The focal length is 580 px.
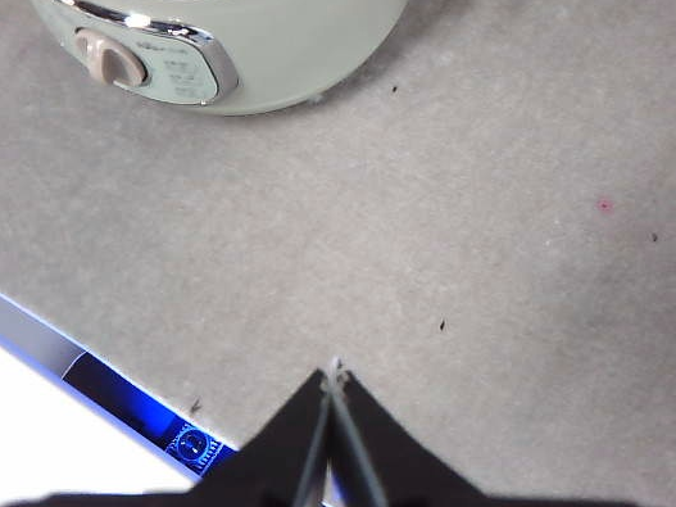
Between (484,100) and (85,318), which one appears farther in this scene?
(484,100)

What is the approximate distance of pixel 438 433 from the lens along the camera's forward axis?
35.2 centimetres

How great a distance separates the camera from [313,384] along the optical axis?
11.8 centimetres

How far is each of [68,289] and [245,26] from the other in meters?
0.206

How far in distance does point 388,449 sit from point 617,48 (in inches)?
15.91

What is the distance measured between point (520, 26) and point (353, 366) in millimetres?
264

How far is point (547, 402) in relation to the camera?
13.93 inches

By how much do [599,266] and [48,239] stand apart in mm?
361

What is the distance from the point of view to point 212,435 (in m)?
0.355

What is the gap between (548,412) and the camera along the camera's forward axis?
0.353 meters

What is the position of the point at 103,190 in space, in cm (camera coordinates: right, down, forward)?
(-15.9, -4.2, 39.3)

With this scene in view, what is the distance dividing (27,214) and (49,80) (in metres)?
0.099

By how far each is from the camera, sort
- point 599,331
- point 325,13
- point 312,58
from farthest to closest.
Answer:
point 599,331 > point 312,58 > point 325,13

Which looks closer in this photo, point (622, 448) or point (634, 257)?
point (622, 448)

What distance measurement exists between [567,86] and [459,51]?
0.253 feet

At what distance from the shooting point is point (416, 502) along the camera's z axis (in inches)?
2.50

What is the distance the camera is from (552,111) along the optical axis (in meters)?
0.397

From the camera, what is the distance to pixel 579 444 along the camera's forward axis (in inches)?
13.69

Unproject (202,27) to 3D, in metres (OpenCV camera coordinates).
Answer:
(-0.067, -0.112, 0.291)

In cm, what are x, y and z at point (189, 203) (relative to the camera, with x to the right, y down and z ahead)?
(-10.0, -3.4, 39.0)

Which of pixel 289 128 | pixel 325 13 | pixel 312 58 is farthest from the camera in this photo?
pixel 289 128

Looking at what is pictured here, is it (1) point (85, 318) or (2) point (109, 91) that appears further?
(2) point (109, 91)

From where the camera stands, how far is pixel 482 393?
0.356m
